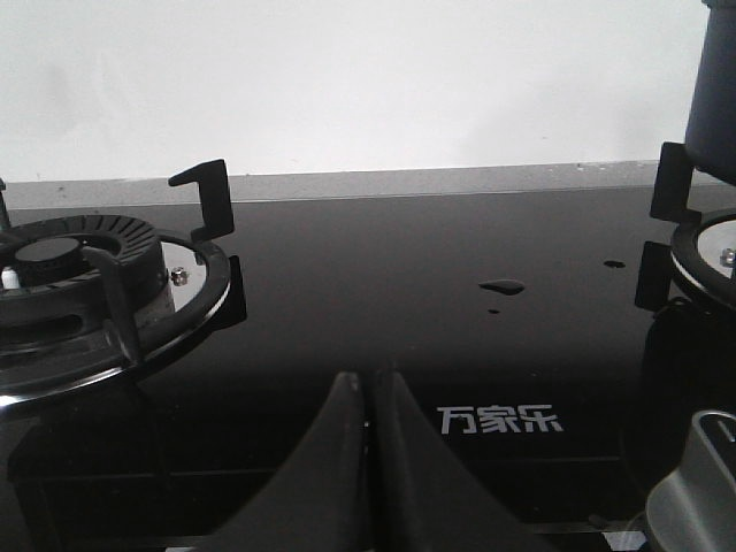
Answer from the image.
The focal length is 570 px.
Is the spot at (89, 98) more distant from the camera than 37 centimeters? (yes/no)
yes

What's the distance to the spot at (293, 62) from the camera position in cm? Digits only.
51.1

Please report the distance between the lens and the spot at (112, 459). In cm, please. Digits only.
21.8

the spot at (462, 54) further than 100 centimeters from cam
(yes/no)
no

